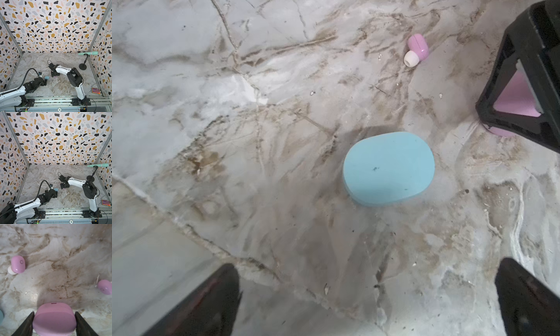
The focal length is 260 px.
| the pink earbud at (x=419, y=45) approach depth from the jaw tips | 15.7 centimeters. |
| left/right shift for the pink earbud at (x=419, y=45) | 4.5 centimeters to the right. |
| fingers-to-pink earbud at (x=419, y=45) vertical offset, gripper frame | 4.9 centimeters up. |
